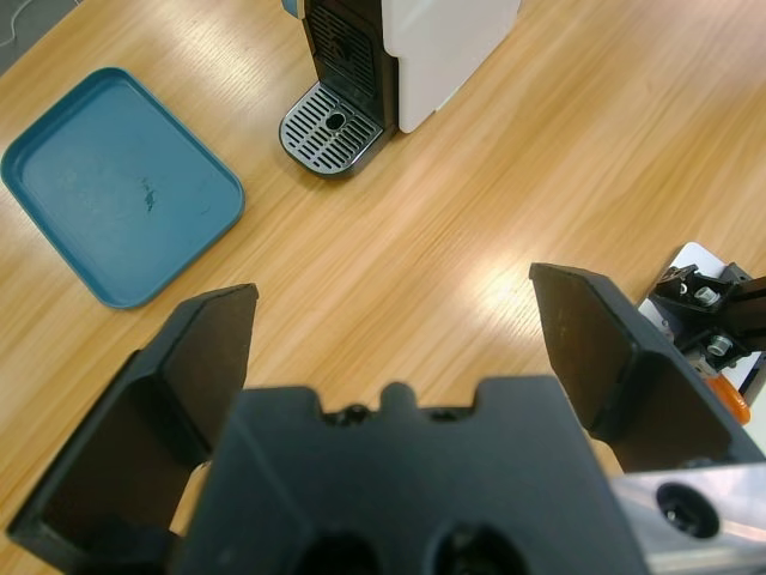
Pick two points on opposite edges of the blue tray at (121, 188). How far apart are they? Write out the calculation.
Physical span: about 17.0 cm
Edges: (53, 246), (183, 128)
Apparent span = sqrt((183 - 53)^2 + (246 - 128)^2) = 176 px
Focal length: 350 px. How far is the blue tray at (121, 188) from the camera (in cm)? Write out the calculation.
Distance from the camera = focal length * physical span / apparent span = 350 * 17.0 / 176 = 33.8 cm
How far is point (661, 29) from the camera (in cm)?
38.0
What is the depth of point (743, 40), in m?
0.378
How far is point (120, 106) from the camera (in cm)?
36.8
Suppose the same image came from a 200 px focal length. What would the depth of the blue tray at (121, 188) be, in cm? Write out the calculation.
Distance from the camera = focal length * physical span / apparent span = 200 * 17.0 / 176 = 19.3 cm
